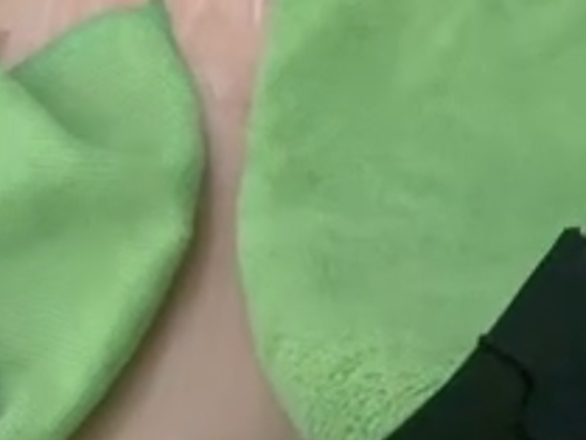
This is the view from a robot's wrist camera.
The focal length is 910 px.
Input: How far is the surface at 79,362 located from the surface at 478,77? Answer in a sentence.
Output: My estimate is 0.153 metres.
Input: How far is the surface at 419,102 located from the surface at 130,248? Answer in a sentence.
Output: My estimate is 0.103 metres.
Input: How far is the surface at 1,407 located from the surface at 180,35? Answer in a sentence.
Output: My estimate is 0.136 metres.
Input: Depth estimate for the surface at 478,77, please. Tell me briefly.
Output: Around 0.314 metres.
